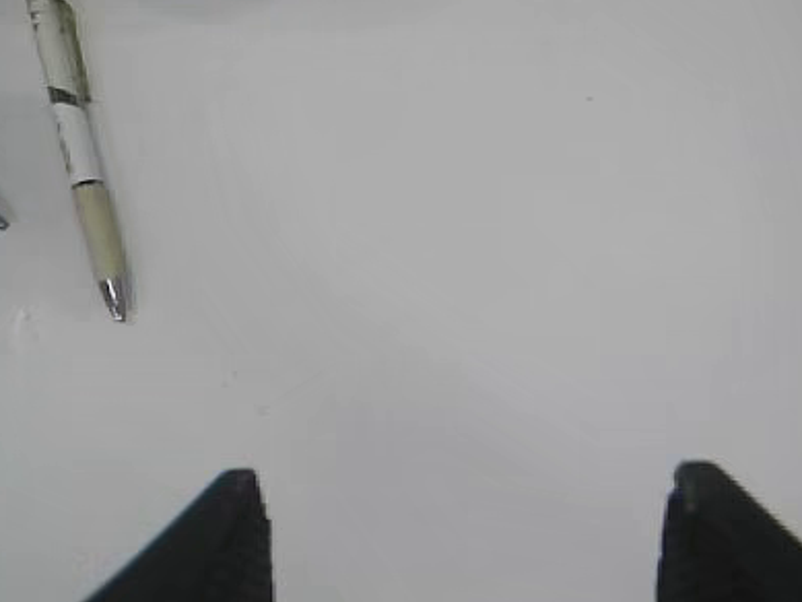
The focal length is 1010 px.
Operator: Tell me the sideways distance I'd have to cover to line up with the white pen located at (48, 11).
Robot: Just about 6.2 in left.
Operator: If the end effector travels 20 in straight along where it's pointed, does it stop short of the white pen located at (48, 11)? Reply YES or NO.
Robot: NO
